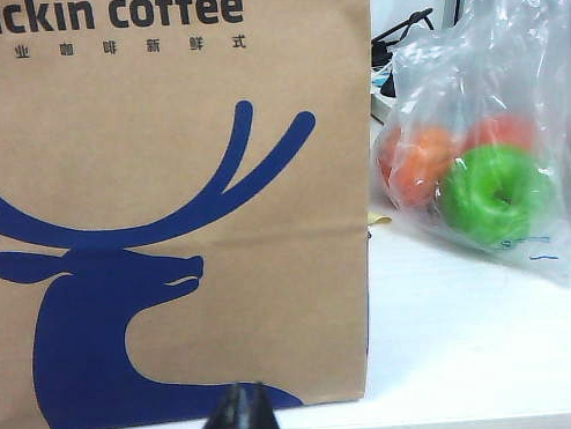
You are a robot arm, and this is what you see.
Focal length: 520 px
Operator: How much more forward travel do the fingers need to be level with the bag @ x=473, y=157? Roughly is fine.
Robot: 28 cm
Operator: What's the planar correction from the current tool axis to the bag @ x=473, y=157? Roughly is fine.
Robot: right by 13 cm, down by 10 cm
